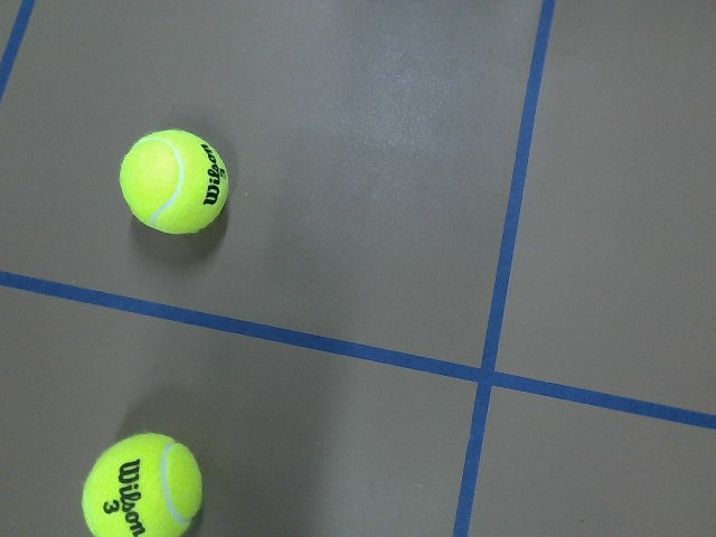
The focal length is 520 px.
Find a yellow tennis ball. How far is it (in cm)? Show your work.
Position in the image: (142, 487)
Edge pixels: (84, 484), (200, 484)
Apparent size = 200 - 84 = 116 px
Actual size ~ 6.6 cm
Depth = focal length * actual size / apparent size = 520 * 6.6 / 116 = 29.6 cm
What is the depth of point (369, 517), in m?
0.35
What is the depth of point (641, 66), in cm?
40.5
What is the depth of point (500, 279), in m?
0.38
